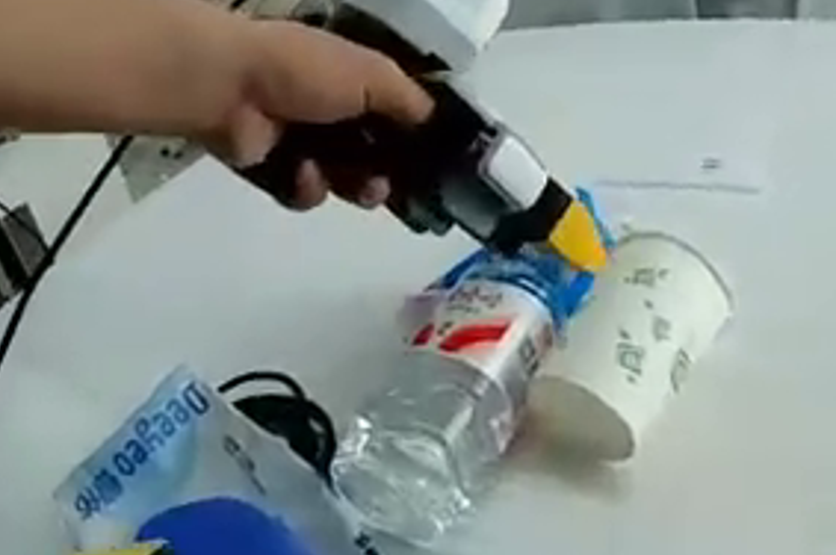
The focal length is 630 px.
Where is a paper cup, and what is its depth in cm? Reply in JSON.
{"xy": [639, 340], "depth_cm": 24.2}
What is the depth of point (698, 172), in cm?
48.3
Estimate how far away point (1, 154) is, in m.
1.669
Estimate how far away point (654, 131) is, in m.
0.572
